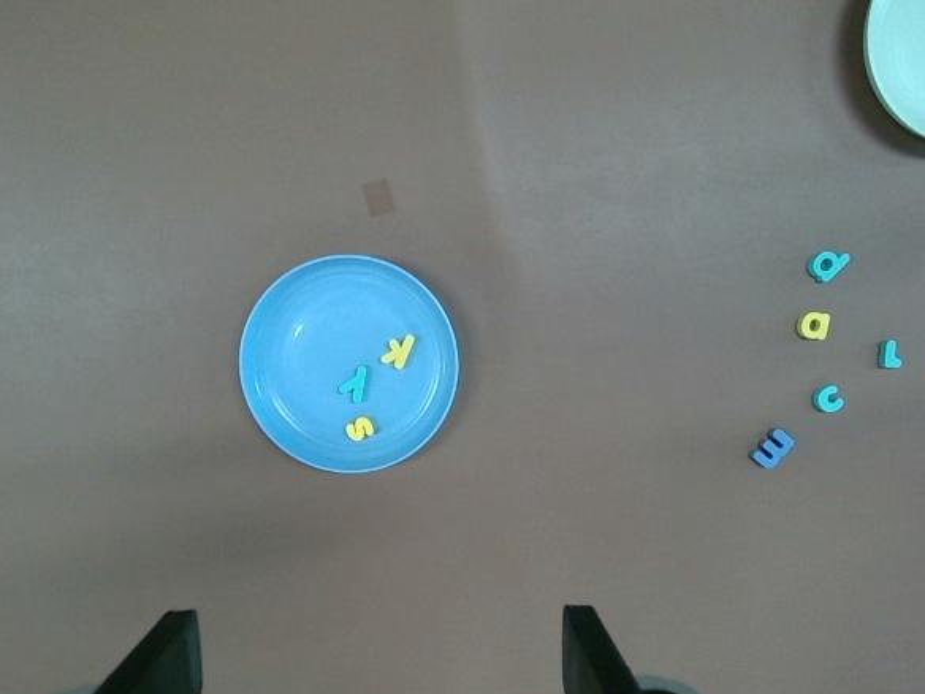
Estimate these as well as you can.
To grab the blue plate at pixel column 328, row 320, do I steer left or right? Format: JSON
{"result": "left"}

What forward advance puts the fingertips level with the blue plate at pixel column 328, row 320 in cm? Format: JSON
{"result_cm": 41.3}

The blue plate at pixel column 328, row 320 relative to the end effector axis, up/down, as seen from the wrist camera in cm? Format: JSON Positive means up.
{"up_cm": 8.8}

